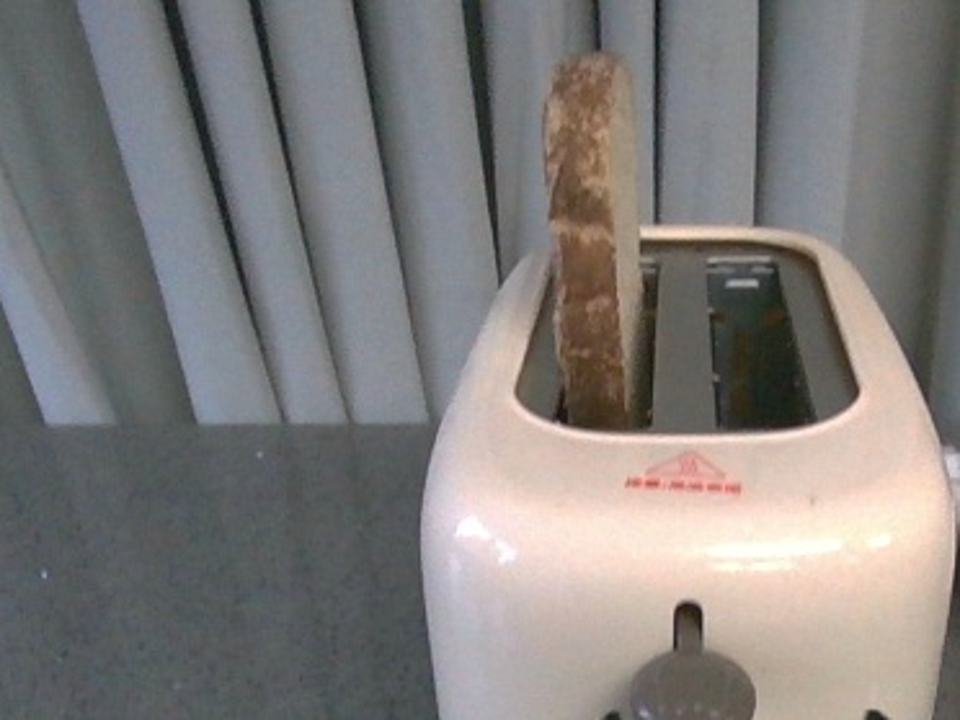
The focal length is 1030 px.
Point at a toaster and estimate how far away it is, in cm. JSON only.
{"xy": [726, 571], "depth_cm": 20.6}
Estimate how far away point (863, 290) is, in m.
0.329
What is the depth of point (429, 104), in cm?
50.0
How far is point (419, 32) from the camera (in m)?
0.481
